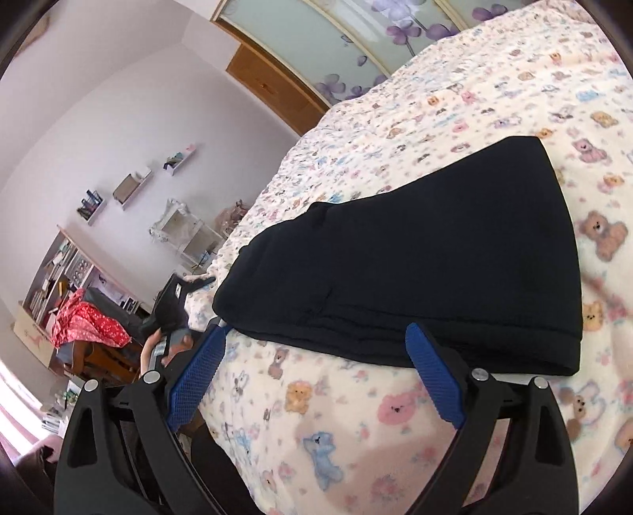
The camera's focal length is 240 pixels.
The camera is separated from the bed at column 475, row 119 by 254 mm.
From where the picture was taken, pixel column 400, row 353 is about 155 mm away.
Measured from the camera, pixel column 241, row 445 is 209 mm away.
